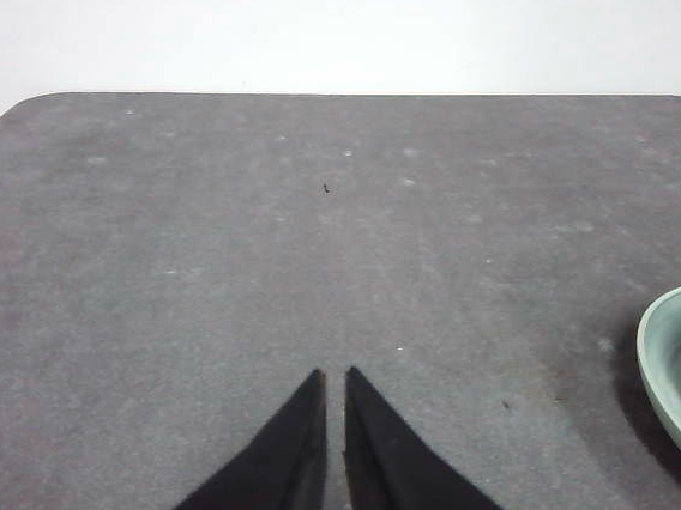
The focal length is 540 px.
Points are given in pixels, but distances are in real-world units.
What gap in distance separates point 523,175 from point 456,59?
0.856 ft

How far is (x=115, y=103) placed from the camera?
64.6 centimetres

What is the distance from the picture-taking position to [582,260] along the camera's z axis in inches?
15.49

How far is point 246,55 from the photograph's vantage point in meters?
0.676

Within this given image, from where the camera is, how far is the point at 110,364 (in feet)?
0.952

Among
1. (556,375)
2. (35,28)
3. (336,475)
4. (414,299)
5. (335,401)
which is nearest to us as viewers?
(336,475)

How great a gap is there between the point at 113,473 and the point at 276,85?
560 mm

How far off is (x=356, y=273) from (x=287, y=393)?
0.116 m

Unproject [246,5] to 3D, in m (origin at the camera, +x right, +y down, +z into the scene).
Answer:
(-0.111, -0.296, 0.646)

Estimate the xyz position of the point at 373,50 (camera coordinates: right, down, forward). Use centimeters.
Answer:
(4.2, -25.8, 68.9)

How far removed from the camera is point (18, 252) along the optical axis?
0.376 meters

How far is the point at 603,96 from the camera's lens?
743mm

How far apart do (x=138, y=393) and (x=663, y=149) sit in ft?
1.887

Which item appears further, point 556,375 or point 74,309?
point 74,309

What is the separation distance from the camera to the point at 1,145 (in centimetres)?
52.8

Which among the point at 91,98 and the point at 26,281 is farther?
the point at 91,98

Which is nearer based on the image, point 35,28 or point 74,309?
point 74,309

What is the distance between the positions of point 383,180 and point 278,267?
6.61 inches

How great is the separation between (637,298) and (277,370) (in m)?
0.238

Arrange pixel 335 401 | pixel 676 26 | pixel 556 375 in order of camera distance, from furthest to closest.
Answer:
pixel 676 26 → pixel 556 375 → pixel 335 401

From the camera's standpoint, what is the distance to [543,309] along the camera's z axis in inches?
13.53

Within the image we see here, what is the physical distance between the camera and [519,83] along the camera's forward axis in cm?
73.2

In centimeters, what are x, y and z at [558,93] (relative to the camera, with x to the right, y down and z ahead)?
(29.5, -21.9, 74.5)
